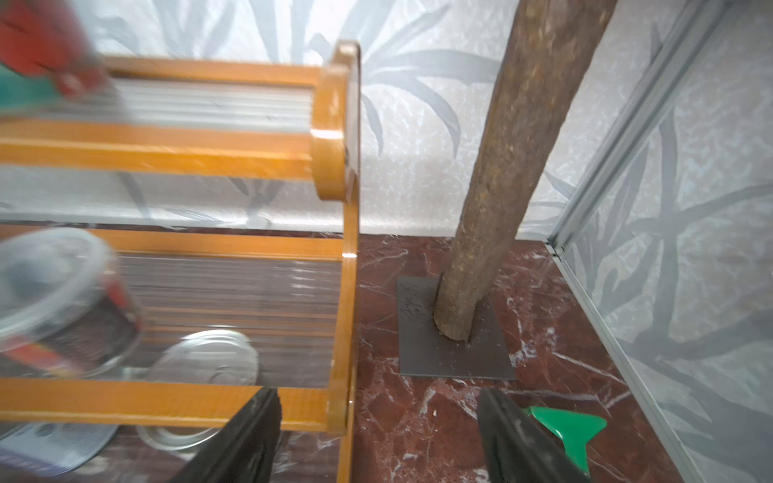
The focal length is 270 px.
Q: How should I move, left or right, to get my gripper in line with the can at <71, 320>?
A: left
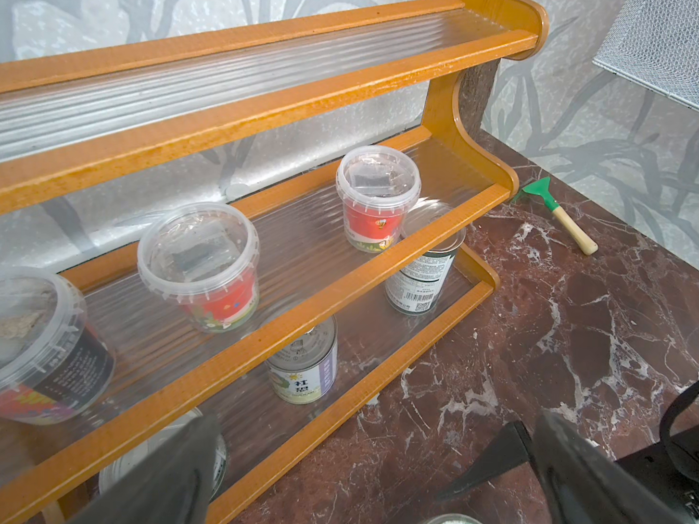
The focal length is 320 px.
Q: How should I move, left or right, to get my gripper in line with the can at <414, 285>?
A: right
